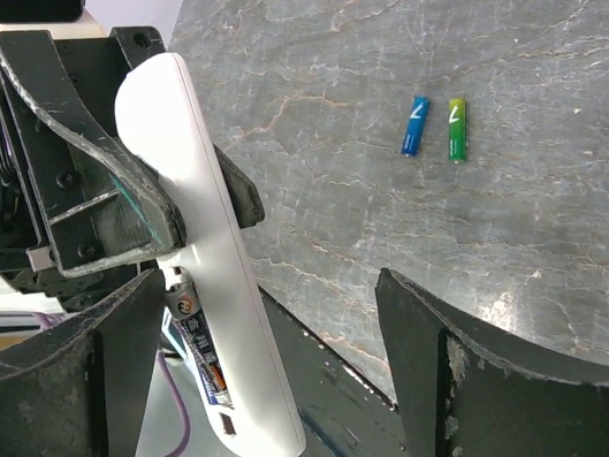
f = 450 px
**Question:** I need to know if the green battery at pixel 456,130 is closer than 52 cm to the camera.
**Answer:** Yes

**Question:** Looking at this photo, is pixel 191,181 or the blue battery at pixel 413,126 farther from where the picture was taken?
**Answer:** blue battery at pixel 413,126

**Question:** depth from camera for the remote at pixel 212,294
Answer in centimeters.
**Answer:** 14

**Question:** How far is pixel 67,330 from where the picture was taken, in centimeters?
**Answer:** 9

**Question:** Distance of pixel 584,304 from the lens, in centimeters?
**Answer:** 25

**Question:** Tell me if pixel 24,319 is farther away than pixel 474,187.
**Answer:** Yes

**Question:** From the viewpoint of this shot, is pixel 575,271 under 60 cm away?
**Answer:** Yes

